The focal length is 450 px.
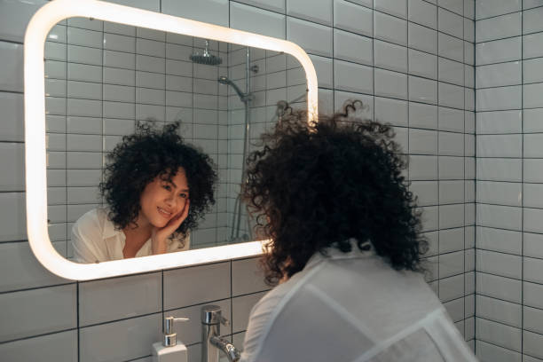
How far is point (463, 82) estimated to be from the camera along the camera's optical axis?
2.03m

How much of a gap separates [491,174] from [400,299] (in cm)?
152

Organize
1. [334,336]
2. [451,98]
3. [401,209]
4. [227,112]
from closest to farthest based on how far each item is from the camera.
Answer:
[334,336] → [401,209] → [227,112] → [451,98]

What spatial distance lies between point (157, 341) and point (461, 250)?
1452 mm

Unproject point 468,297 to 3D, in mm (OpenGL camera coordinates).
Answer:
(904, -537, -2055)

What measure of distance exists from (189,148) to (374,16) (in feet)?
3.04

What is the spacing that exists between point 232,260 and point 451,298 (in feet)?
3.84

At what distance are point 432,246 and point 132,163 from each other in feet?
4.38

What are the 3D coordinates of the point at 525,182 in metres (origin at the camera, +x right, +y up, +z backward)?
(1.10, -0.01, -1.92)

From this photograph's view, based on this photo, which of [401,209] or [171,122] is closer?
[401,209]

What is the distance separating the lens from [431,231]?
188cm

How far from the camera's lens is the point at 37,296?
0.97m

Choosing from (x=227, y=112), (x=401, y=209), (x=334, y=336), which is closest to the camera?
(x=334, y=336)

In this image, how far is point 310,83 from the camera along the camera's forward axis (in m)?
1.42

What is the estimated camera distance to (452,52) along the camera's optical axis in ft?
6.45

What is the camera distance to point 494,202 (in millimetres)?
2027

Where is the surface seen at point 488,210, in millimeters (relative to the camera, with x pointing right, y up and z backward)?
(995, -136, -2049)

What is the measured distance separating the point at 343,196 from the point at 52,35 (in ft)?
2.34

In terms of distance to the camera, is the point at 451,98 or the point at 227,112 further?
the point at 451,98

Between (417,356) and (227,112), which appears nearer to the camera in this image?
(417,356)

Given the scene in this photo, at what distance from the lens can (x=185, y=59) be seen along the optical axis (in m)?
1.17

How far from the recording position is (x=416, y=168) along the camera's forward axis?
182 cm

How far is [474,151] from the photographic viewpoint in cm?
209
